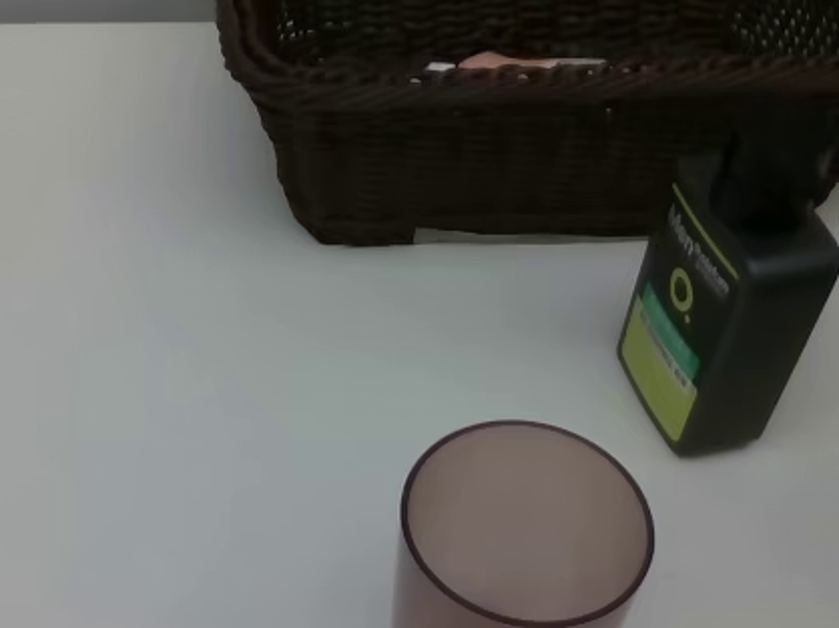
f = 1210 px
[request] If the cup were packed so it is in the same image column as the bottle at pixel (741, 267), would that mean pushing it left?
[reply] no
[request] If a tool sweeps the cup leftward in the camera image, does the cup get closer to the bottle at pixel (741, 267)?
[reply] no
